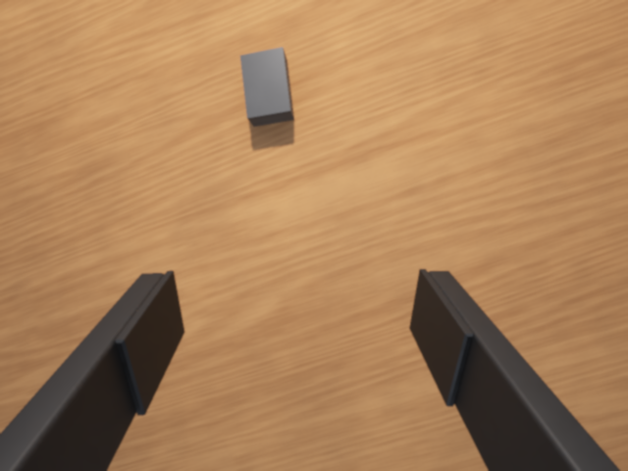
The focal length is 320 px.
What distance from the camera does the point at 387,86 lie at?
0.696ft

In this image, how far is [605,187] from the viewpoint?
19.3cm

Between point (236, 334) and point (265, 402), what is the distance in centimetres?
4.9

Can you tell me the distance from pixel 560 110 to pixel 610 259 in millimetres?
96

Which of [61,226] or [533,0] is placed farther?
[61,226]

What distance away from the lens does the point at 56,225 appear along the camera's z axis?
23.6cm

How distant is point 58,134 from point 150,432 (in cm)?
22.7

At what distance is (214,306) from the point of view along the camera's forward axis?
21.8 centimetres

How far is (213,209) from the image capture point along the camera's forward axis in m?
0.222

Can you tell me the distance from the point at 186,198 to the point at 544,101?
0.243 metres

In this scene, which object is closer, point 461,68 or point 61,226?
point 461,68

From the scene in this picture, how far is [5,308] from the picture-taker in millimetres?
237

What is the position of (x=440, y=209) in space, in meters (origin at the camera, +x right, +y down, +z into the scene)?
(0.081, -0.017, 0.204)

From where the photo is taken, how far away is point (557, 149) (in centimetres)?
19.8

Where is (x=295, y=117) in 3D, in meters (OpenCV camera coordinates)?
(-0.012, -0.081, 0.218)

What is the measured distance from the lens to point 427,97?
0.684 feet

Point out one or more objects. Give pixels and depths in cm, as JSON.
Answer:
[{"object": "block", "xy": [267, 87], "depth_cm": 20.6}]

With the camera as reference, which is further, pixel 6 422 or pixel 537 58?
pixel 6 422
